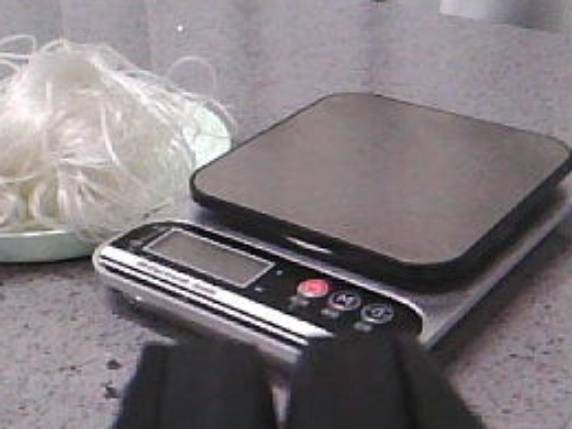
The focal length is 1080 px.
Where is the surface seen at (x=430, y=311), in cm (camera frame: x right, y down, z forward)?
(5.5, 3.6, 41.8)

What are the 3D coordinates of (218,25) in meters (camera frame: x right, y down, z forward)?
(-0.051, -0.143, 0.806)

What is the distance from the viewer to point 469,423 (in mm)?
94

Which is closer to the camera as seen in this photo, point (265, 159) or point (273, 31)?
point (265, 159)

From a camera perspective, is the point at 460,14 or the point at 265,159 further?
the point at 460,14

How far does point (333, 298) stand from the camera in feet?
1.39

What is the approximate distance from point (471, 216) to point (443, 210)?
1.2cm

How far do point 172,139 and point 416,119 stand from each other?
0.13m

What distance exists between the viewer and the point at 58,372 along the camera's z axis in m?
0.42

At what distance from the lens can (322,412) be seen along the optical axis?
0.10m

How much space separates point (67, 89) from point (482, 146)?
0.20 m

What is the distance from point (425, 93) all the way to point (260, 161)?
211 millimetres

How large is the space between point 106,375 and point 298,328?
0.08 meters

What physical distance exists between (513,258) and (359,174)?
7.8cm

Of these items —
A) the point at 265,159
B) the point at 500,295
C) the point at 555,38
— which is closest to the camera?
the point at 500,295

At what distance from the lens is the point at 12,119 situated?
1.554ft

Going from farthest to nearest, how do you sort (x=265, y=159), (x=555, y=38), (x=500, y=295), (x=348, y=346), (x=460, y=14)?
1. (x=460, y=14)
2. (x=555, y=38)
3. (x=265, y=159)
4. (x=500, y=295)
5. (x=348, y=346)

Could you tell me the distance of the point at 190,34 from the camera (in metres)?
0.79

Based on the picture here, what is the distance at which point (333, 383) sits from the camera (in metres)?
0.10

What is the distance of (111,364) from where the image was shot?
16.72 inches

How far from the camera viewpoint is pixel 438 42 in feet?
2.52

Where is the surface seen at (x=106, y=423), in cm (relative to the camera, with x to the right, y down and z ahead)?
(-6.4, 7.4, 39.4)
